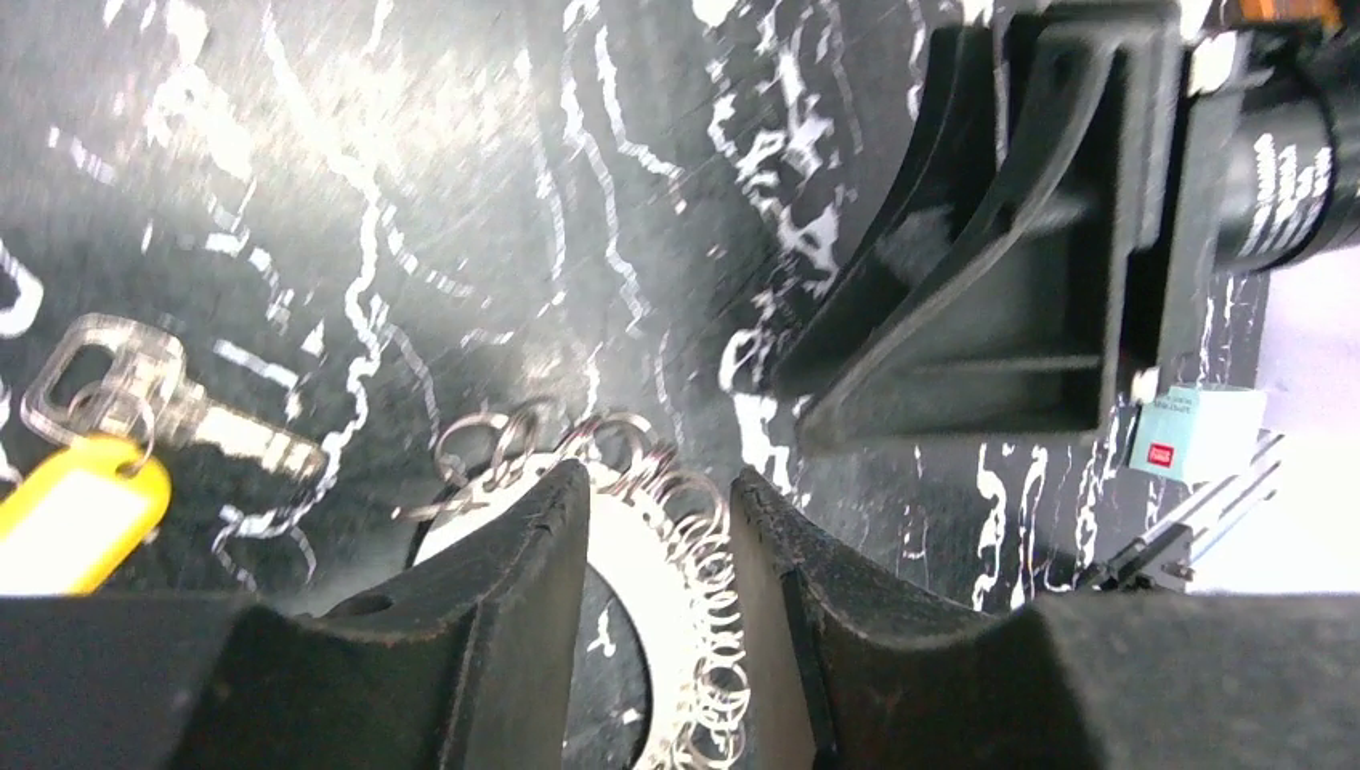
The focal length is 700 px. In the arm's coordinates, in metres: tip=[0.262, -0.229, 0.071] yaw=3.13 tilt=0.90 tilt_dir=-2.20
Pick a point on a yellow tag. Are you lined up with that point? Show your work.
Yellow tag: at (82, 512)
Going straight down, the gripper lands at: (543, 425)
Gap right in the image ≈ -0.100 m
Gap up in the image ≈ -0.002 m
Image right, in the arm's axes = (cos(yaw), sin(yaw)) = (cos(3.13), sin(3.13)) = (-1.000, 0.012)
Image up, in the arm's axes = (-sin(yaw), cos(yaw)) = (-0.012, -1.000)
Move = gap right * image right + gap up * image up = -0.100 * (-1.000, 0.012) + (-0.002) * (-0.012, -1.000) = (0.100, 0.001) m
Goal = tip + move = (0.262, -0.229) + (0.100, 0.001) = (0.362, -0.228) m
Distance to move = sqrt(0.100^2 + 0.001^2) = 0.100 m
Lined up (within 0.02 m)? 0.100 >= 0.02, so no
